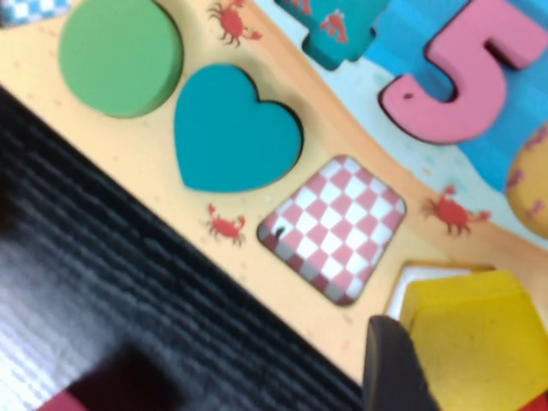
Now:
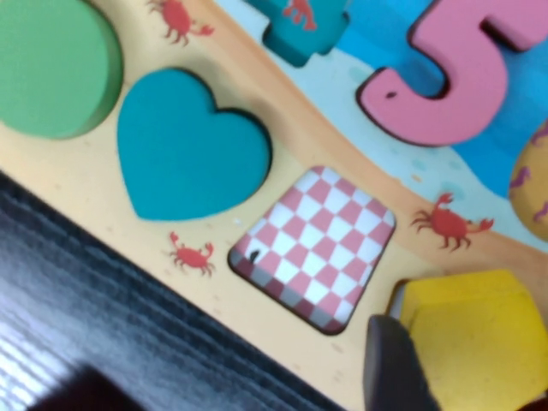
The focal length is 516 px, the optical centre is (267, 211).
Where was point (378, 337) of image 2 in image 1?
on the gripper
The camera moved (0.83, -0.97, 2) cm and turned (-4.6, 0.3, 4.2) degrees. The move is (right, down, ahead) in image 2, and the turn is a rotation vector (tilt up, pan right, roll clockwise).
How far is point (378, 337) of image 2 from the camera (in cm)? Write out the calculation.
Match in image 1: it moves with the camera, so can't triangulate
Estimated depth ≈ 9.9 cm
